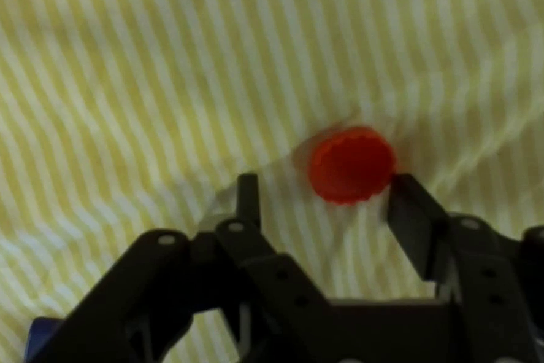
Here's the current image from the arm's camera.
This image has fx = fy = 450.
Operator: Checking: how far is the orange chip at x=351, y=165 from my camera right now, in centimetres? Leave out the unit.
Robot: 16.1
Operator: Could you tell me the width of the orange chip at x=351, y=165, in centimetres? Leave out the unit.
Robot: 3.1
